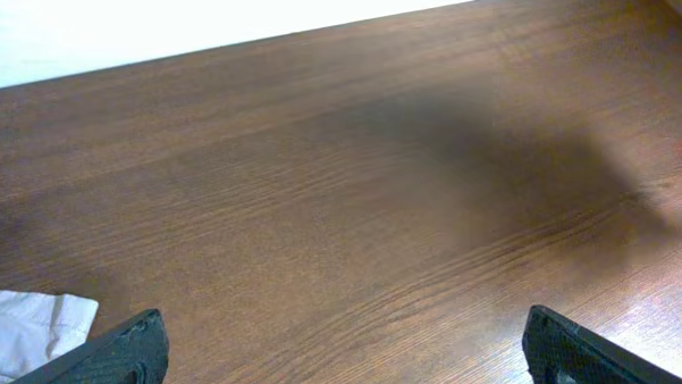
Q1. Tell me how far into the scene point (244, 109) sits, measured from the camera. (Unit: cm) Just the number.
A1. 45.9

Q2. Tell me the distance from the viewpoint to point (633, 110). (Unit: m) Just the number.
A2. 0.579

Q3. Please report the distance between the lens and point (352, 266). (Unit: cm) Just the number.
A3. 39.0

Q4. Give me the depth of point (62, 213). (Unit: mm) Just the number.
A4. 369

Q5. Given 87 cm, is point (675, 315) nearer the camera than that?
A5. Yes

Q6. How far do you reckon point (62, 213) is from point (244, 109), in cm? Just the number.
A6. 21.9

